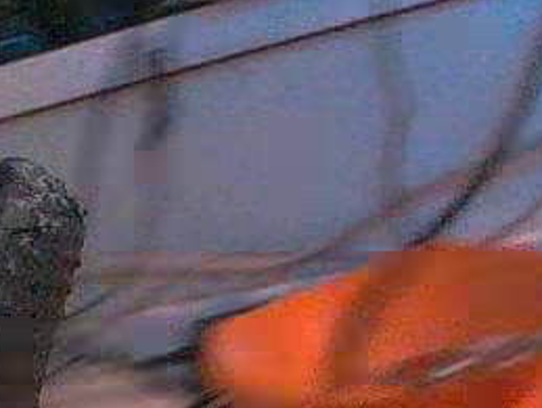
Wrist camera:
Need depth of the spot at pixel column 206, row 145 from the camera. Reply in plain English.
From the viewpoint of this photo, the spot at pixel column 206, row 145 is 21.8 in away.
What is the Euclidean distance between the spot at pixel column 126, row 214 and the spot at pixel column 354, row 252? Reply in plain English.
The Euclidean distance from the spot at pixel column 126, row 214 to the spot at pixel column 354, row 252 measures 6.2 in.
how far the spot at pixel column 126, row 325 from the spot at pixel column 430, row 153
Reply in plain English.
distance from the spot at pixel column 126, row 325 to the spot at pixel column 430, row 153 is roughly 9.4 in
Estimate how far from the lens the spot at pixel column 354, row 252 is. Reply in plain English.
The z-distance from the camera to the spot at pixel column 354, row 252 is 21.3 in.
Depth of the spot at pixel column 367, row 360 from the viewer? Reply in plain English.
The distance between the lens and the spot at pixel column 367, row 360 is 17.9 in.
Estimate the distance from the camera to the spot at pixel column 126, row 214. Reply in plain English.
In camera coordinates, the spot at pixel column 126, row 214 has a depth of 22.9 in.
